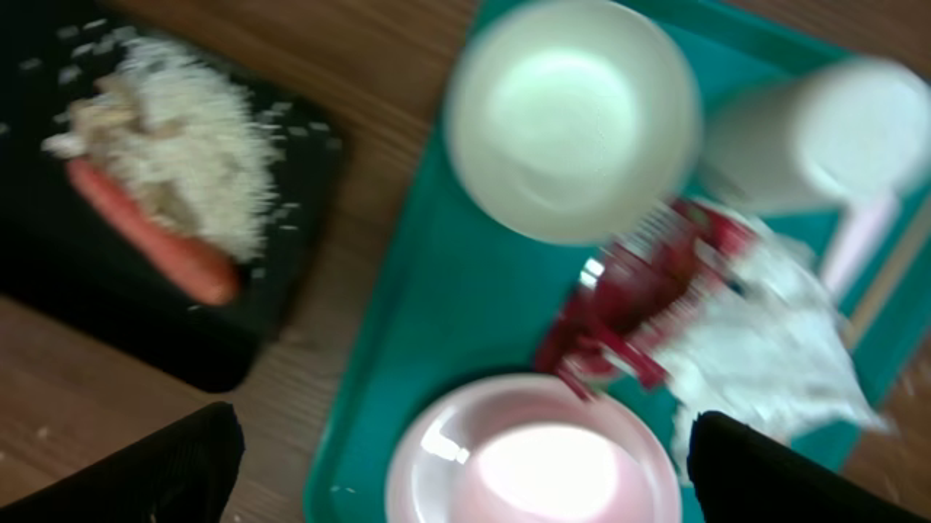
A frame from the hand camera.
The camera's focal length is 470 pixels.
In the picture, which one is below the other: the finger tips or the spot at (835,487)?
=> The spot at (835,487).
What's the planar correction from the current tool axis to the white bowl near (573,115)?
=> 61mm right, then 30mm up.
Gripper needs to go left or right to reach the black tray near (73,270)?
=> Left.
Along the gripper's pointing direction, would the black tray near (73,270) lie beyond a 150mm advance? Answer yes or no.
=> Yes.
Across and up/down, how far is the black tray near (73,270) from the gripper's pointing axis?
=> 272mm left, then 75mm down.
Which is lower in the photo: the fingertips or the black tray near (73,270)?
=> The fingertips.
